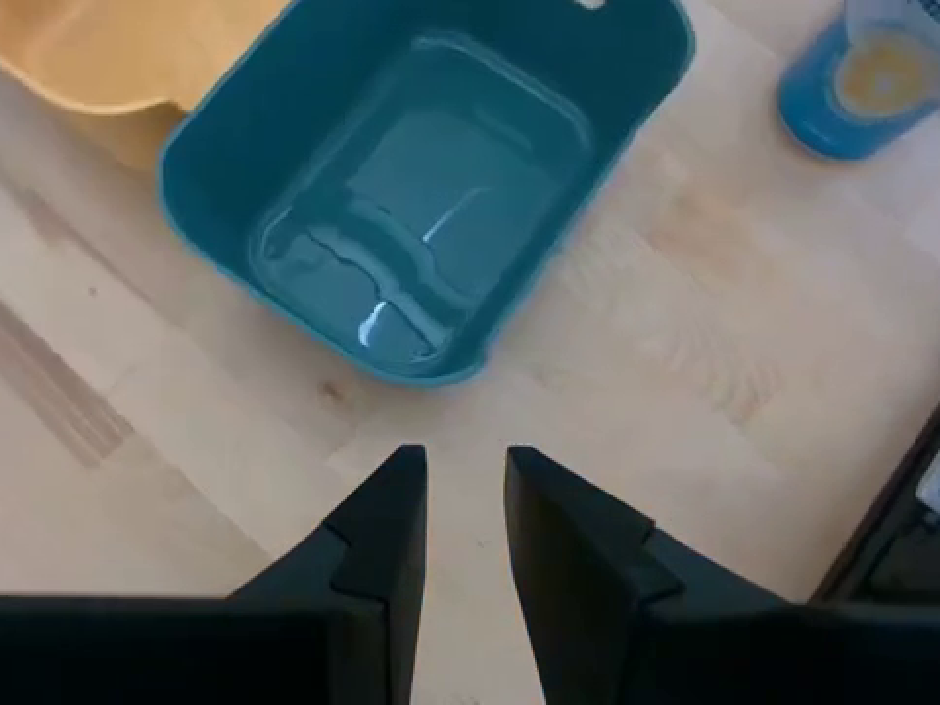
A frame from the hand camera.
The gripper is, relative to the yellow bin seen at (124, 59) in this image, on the right.
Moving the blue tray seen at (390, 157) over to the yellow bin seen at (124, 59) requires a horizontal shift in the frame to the left.
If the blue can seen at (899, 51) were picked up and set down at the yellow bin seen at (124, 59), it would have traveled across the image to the left.
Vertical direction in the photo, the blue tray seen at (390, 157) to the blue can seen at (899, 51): up.
